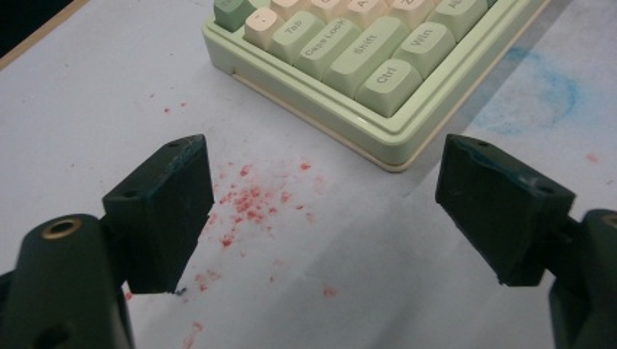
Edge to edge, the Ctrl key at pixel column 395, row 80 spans 0.023 m.
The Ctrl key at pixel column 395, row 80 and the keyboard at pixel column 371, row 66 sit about 0.015 m from each other.
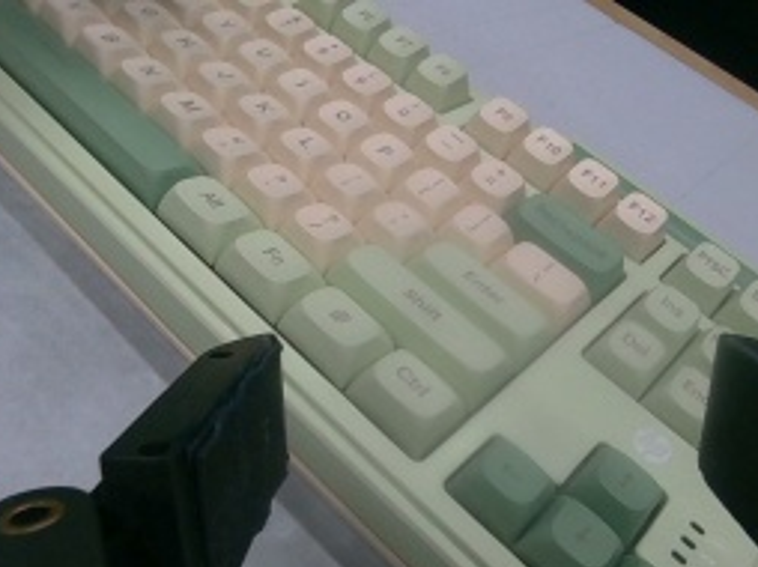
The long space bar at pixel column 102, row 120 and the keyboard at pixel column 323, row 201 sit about 0.061 m from each other.
